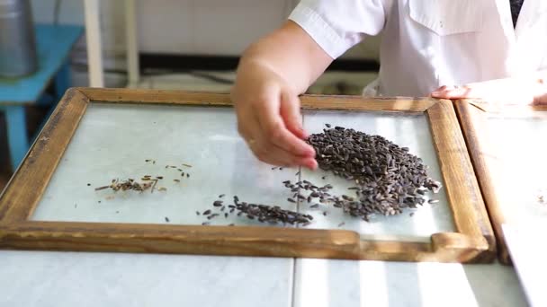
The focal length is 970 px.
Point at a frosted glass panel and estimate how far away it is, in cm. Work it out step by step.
Location: (215, 171)
Endpoints: (60, 164), (442, 179)
Apparent size = √((442 − 60)² + (179 − 164)²) = 382 px
Actual size ≈ 47.4 cm
Depth = focal length × actual size ÷ apparent size = 970 × 47.4 ÷ 382 = 120.4 cm
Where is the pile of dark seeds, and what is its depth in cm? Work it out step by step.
Location: (372, 173)
Endpoints: (309, 143), (433, 200)
Apparent size = √((433 − 309)² + (200 − 143)²) = 136 px
Actual size ≈ 16.9 cm
Depth = focal length × actual size ÷ apparent size = 970 × 16.9 ÷ 136 = 120.5 cm
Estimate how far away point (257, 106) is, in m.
1.135
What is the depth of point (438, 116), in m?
1.301
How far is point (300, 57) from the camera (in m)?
1.323
